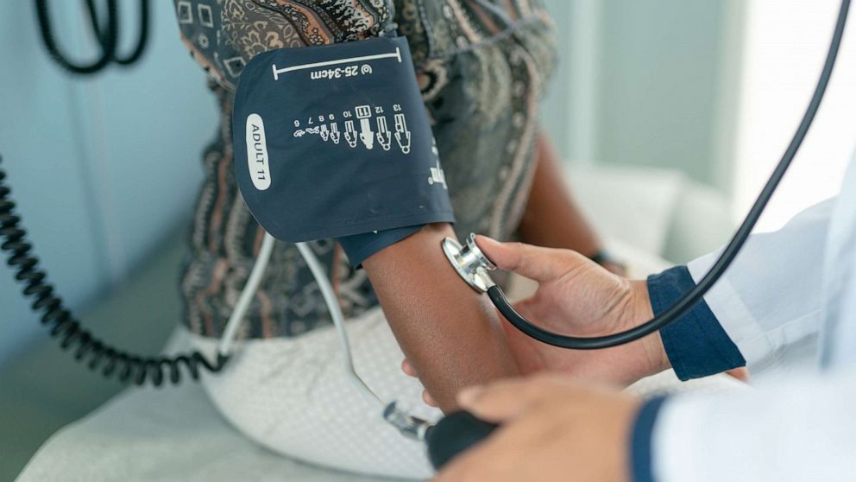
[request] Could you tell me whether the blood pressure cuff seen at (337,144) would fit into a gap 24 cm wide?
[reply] yep
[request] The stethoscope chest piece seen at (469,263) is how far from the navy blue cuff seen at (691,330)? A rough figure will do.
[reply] 19 cm
